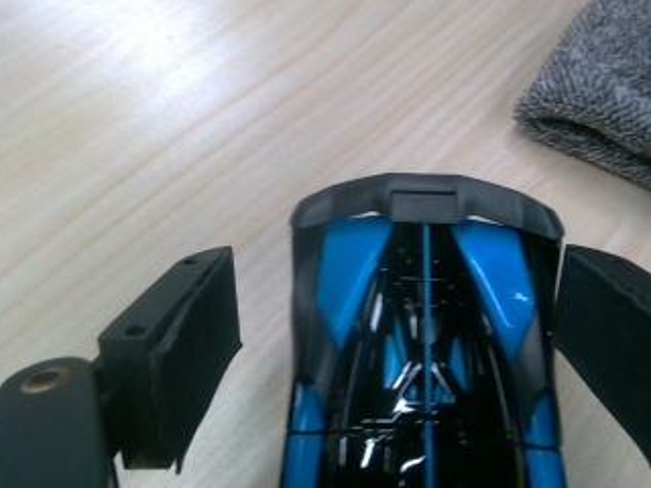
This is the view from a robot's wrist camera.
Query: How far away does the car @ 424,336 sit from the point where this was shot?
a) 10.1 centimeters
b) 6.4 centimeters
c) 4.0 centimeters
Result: a
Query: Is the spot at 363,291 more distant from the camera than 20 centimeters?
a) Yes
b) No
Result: b
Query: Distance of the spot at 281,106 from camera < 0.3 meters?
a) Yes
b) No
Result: a
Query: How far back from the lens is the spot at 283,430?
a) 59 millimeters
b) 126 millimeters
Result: b
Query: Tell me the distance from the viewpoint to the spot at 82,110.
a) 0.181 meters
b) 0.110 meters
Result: a
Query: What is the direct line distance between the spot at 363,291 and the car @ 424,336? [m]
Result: 0.018 meters
